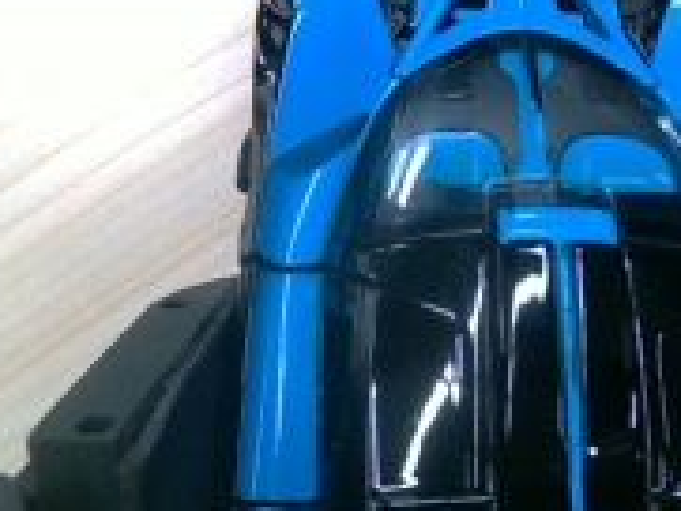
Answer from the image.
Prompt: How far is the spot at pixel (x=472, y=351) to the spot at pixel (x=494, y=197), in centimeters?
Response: I'd say 1.5 centimeters.

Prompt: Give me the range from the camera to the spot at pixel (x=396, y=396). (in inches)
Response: 3.0 inches from the camera.

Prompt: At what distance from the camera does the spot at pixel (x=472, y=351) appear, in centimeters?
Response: I'd estimate 7.6 centimeters.

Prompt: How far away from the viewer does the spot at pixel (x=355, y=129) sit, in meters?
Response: Approximately 0.085 meters.

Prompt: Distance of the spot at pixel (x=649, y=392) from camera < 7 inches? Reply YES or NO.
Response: YES

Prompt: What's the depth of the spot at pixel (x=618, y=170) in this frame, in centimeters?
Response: The camera is 8.0 centimeters from the spot at pixel (x=618, y=170).

